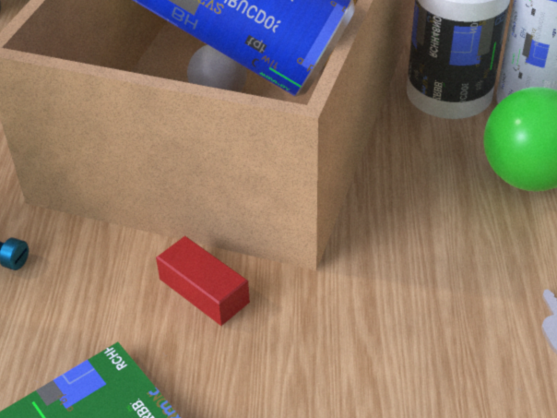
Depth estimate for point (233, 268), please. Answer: Approximately 56.8 cm.
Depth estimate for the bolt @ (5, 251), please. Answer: Approximately 55.8 cm.
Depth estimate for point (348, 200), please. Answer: Approximately 60.8 cm.
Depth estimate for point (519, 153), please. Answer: Approximately 57.0 cm.
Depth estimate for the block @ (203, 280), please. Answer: Approximately 53.3 cm.
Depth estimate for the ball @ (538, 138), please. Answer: Approximately 56.4 cm.
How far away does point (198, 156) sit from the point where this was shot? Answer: Approximately 52.8 cm.
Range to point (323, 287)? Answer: Approximately 55.6 cm.
